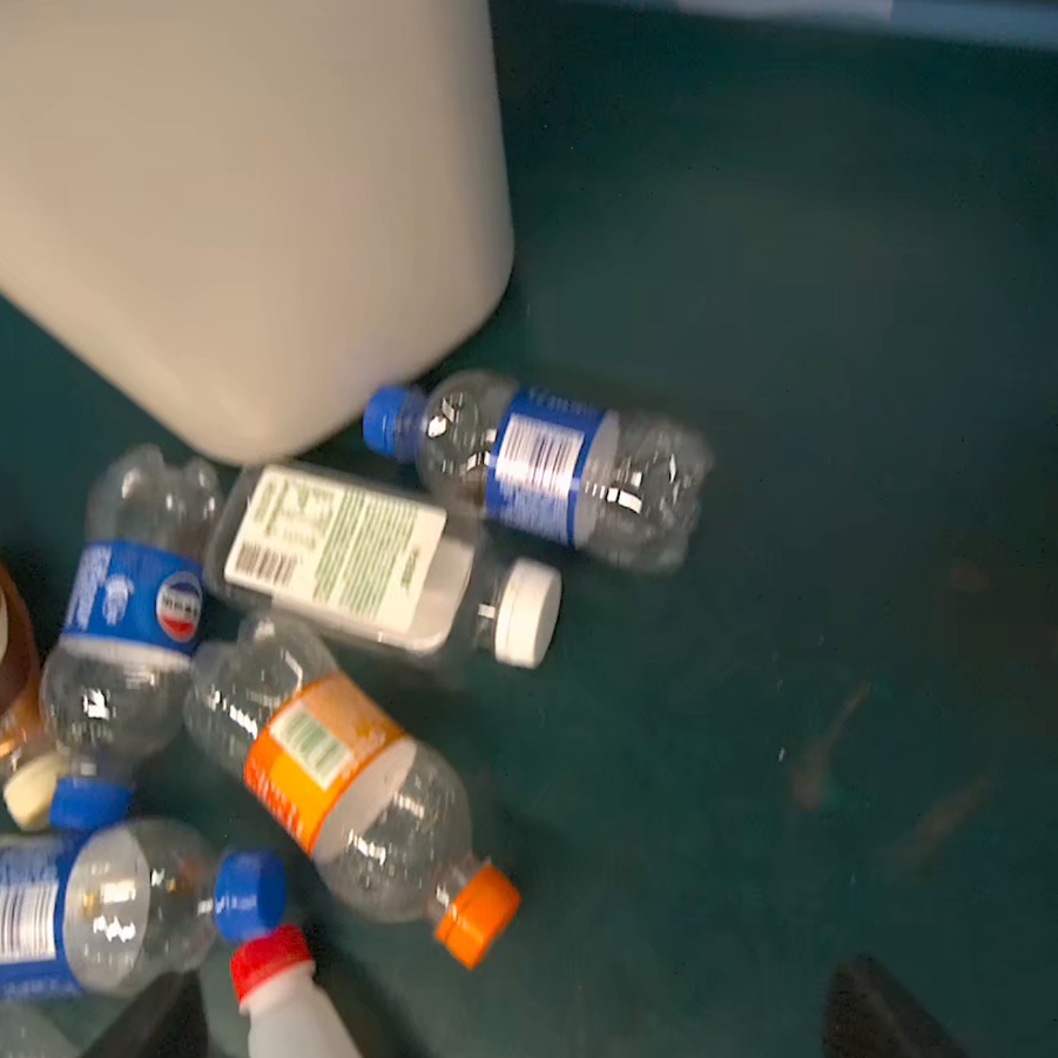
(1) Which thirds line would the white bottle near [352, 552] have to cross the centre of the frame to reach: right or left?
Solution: right
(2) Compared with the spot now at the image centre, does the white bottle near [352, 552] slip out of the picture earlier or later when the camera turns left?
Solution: later
